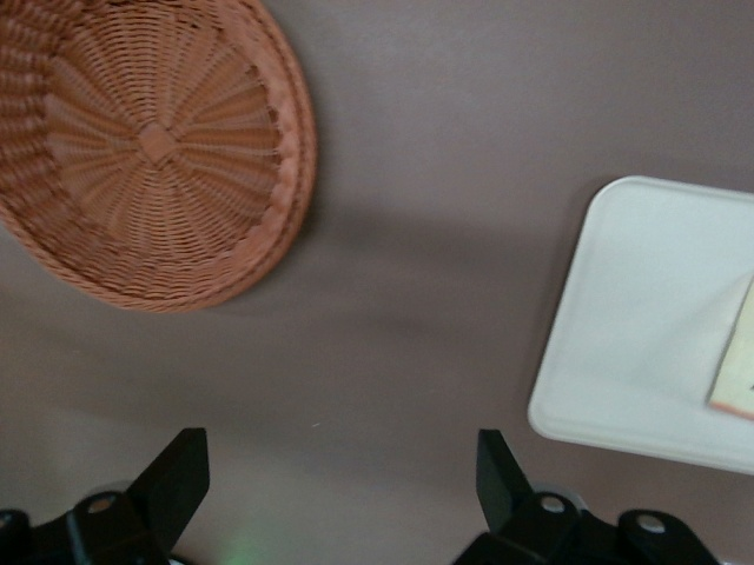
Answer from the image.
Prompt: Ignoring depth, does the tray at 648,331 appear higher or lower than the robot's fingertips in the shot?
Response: higher

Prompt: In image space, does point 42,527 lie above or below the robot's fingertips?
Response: below

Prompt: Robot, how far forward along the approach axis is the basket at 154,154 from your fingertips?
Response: roughly 26.9 centimeters

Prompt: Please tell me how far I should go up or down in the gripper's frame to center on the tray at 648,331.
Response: down by 3.3 centimeters

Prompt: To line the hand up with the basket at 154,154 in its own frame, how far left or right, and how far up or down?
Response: left by 18.8 centimeters, up by 13.0 centimeters

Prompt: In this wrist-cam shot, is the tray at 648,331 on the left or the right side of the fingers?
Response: right

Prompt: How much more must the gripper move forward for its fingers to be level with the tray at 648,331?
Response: roughly 26.5 centimeters

